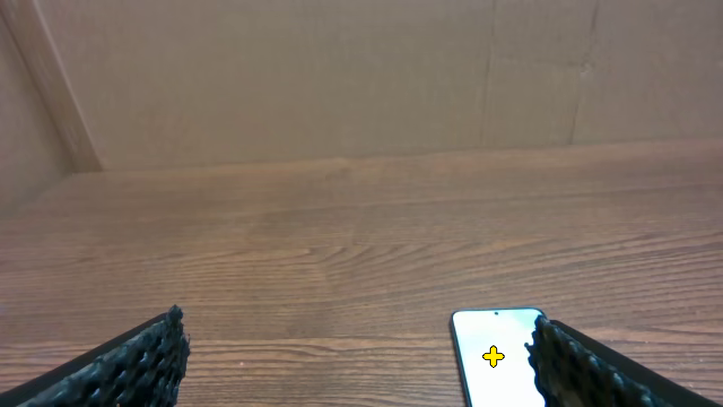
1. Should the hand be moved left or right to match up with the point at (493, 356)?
right
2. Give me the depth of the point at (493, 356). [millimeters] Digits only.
276
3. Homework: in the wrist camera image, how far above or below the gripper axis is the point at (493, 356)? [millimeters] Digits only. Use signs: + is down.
+153
